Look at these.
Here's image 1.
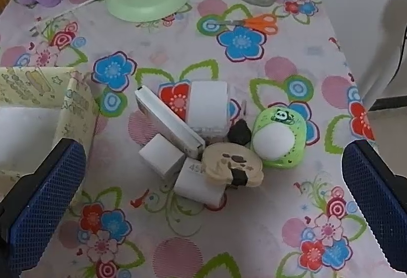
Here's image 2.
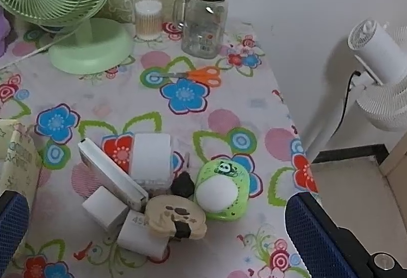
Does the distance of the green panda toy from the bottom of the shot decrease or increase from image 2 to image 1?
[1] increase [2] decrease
1
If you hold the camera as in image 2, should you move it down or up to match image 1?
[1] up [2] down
2
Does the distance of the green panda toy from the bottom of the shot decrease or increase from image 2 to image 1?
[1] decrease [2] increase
2
